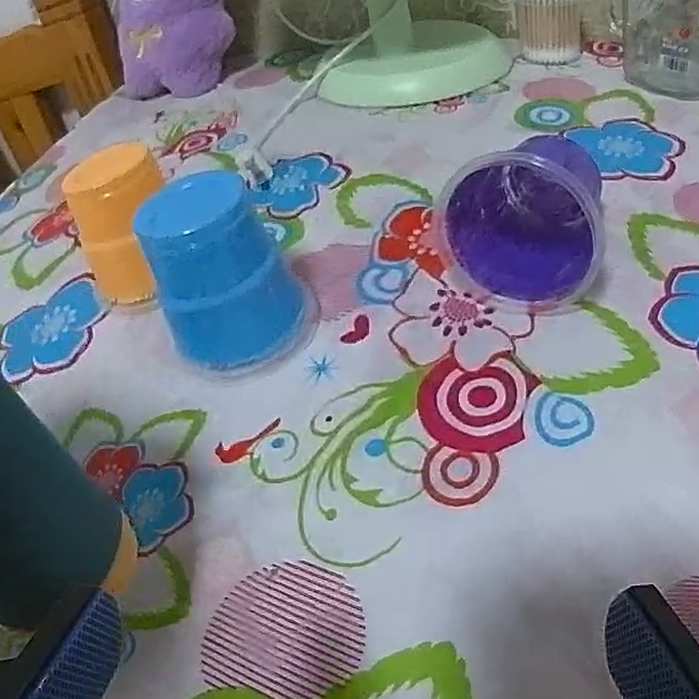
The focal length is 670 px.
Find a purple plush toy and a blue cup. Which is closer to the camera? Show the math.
Purple plush toy: at (167, 8), depth ≈ 52.9 cm
Blue cup: at (215, 281), depth ≈ 27.3 cm
Depths: 27.3 < 52.9
Answer: blue cup
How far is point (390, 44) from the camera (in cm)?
49.9
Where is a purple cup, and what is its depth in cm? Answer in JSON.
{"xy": [524, 236], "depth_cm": 31.5}
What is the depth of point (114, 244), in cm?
32.6
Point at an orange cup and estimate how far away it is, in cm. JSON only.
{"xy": [114, 211], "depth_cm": 31.6}
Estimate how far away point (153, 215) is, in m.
0.270
